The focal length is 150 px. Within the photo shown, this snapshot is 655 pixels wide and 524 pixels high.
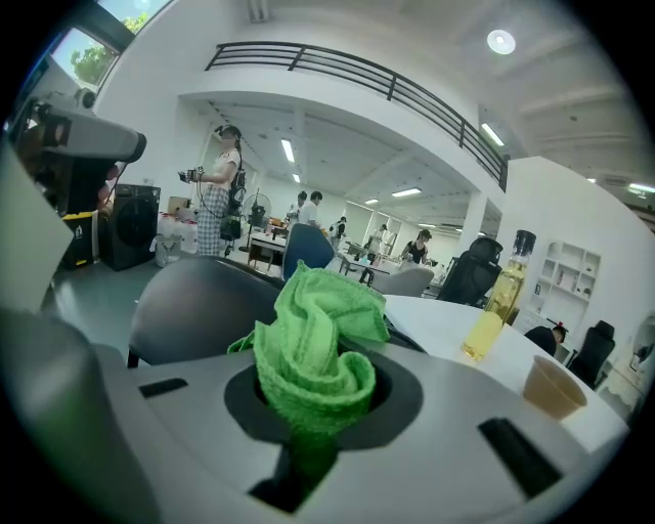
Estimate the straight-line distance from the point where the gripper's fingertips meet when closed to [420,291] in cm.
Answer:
108.1

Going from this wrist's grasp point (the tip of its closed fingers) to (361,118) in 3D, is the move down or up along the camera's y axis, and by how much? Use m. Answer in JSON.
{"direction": "up", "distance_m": 1.847}

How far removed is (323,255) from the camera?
4.000 feet

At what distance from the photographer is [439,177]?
252.2 cm

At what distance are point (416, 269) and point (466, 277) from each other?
0.46 meters

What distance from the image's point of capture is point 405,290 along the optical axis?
3.149ft

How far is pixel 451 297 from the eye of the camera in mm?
937

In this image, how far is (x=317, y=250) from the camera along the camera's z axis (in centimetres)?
119.1

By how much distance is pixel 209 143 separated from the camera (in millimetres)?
2401

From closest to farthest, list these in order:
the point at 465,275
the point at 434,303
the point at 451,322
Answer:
the point at 451,322, the point at 434,303, the point at 465,275

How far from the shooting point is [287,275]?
1048 mm

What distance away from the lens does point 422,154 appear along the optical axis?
6.001 ft

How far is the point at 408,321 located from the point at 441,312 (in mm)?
163

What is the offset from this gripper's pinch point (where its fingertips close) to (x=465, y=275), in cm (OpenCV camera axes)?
(99.0, 6.1, 78.3)

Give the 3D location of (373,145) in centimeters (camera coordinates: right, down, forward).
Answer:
(83.3, -210.2, 240.8)

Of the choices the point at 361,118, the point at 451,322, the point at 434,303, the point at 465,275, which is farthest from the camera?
the point at 361,118

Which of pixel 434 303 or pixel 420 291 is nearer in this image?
pixel 434 303

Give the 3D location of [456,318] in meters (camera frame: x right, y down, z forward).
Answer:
(0.323, 0.147, 0.306)

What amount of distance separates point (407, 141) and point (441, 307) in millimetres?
2343

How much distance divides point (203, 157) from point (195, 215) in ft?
4.40

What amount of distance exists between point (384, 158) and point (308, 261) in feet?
9.60

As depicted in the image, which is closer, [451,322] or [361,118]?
[451,322]

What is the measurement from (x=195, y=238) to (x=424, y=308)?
283.8 cm

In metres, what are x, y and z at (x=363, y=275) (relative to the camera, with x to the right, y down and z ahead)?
(0.281, 0.124, 1.183)

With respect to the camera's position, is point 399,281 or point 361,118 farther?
point 361,118

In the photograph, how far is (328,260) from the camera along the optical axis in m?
1.24
